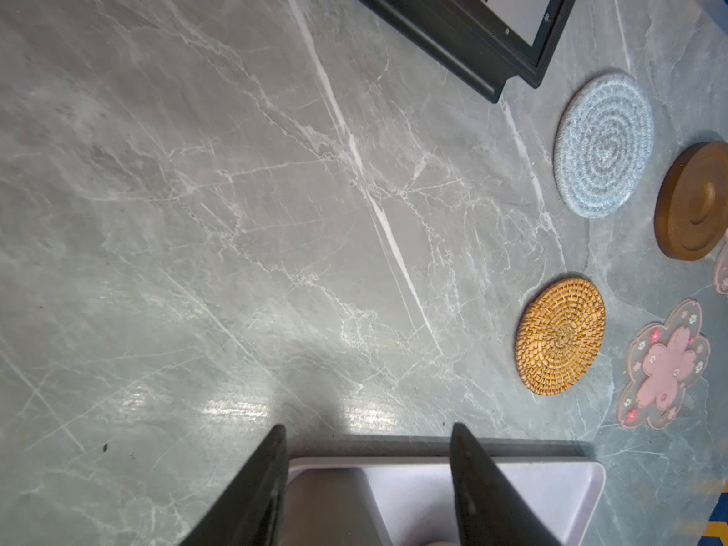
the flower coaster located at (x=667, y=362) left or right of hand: right
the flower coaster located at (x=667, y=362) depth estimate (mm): 354
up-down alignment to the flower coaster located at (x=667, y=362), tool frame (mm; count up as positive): -163
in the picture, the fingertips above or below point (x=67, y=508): above
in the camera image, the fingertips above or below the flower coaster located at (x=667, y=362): below
